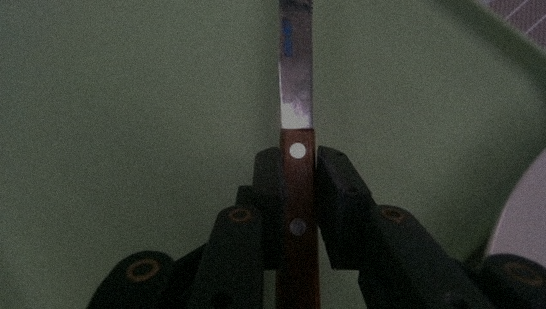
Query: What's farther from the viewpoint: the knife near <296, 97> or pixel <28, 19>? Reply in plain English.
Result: Pixel <28, 19> is deeper.
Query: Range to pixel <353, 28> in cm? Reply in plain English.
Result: The depth is 15.2 centimeters.
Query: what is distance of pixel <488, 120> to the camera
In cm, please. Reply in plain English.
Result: Its depth is about 14.0 centimeters.
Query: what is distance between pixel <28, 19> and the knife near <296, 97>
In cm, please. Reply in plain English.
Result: Around 17.2 centimeters.
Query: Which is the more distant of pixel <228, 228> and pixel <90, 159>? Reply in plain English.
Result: Pixel <90, 159>.
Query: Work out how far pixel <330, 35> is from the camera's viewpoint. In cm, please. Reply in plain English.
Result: Pixel <330, 35> sits about 15.2 centimeters away.
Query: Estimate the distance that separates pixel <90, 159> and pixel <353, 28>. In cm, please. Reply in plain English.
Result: 15.6 centimeters or so.
